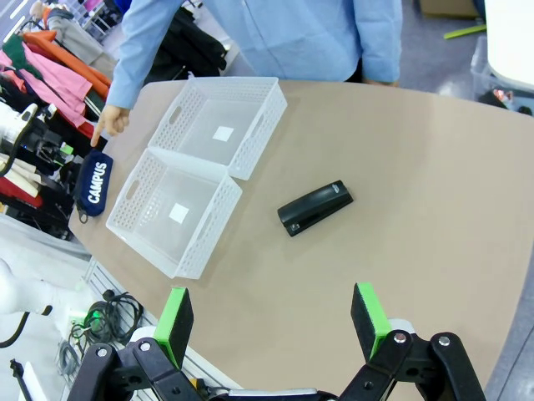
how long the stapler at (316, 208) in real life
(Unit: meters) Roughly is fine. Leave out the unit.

0.11

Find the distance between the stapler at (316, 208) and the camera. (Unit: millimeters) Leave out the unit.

457

